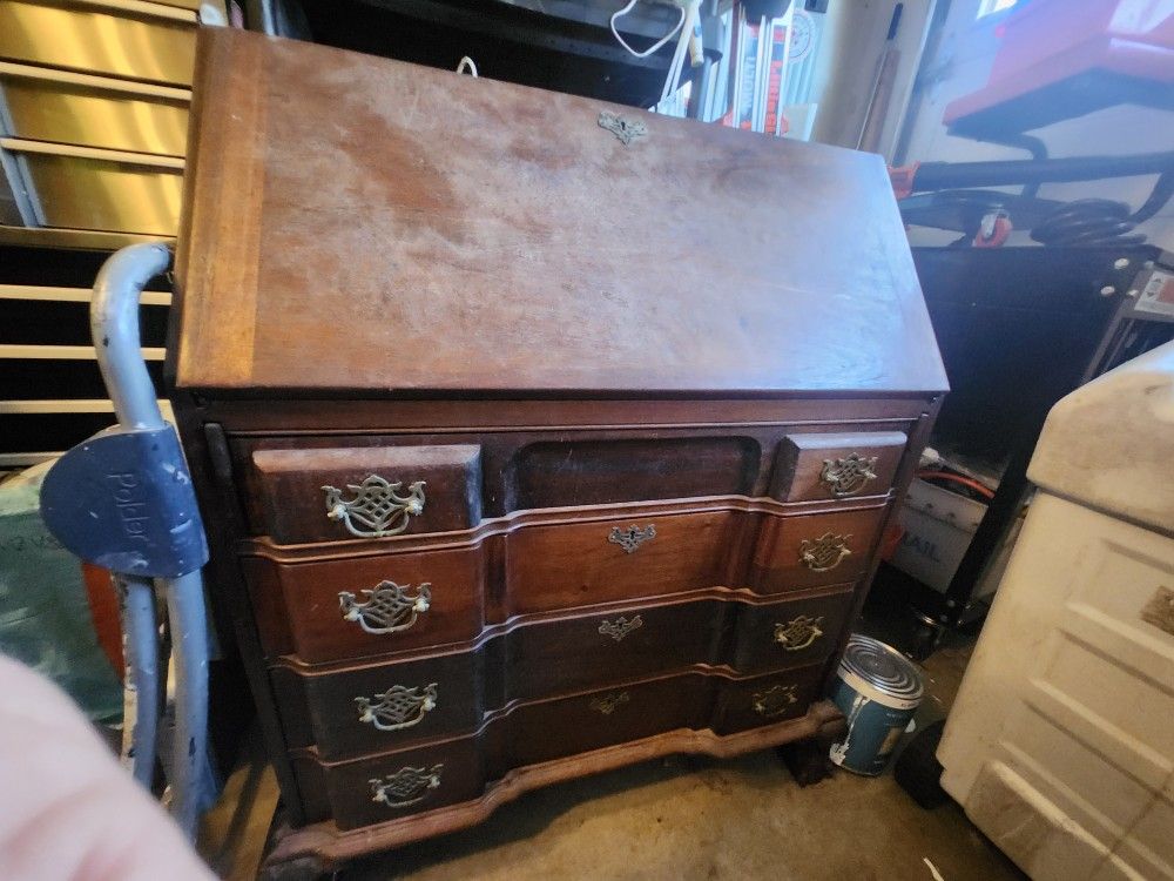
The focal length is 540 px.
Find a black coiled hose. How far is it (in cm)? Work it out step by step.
Position in the image: (1088, 224)
Endpoints: (1032, 228), (1135, 222)
Size in the image = √((1135 - 1032)² + (228 - 222)²) = 103 px
Real size ≈ 20.1 cm
Distance from the camera = focal length · real size / size in the image = 540 · 20.1 / 103 = 105.4 cm
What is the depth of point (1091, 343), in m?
0.947
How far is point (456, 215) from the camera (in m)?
0.618
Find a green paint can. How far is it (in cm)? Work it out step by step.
Position in the image: (874, 703)
Endpoints: (864, 773), (882, 643)
Size in the image = √((882 - 864)² + (773 - 643)²) = 131 px
Real size ≈ 23.0 cm
Distance from the camera = focal length · real size / size in the image = 540 · 23.0 / 131 = 94.8 cm
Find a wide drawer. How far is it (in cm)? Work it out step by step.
Position in the image: (544, 577)
Endpoints: (257, 614), (877, 530)
Size in the image = √((877 - 257)² + (614 - 530)²) = 626 px
Real size ≈ 77.0 cm
Distance from the camera = focal length · real size / size in the image = 540 · 77.0 / 626 = 66.4 cm
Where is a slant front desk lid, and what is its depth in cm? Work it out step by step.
Position in the image: (519, 240)
Endpoints: (184, 199), (918, 293)
Size in the image = √((918 - 184)² + (293 - 199)²) = 740 px
Real size ≈ 85.1 cm
Distance from the camera = focal length · real size / size in the image = 540 · 85.1 / 740 = 62.1 cm
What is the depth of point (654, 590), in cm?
74.2
